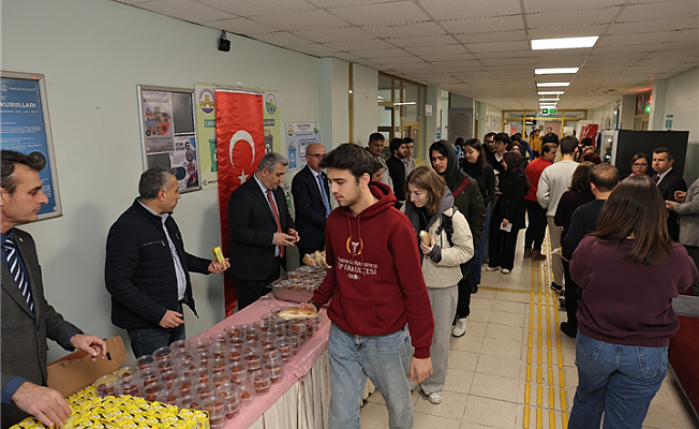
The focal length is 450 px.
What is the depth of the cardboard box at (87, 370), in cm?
209.6
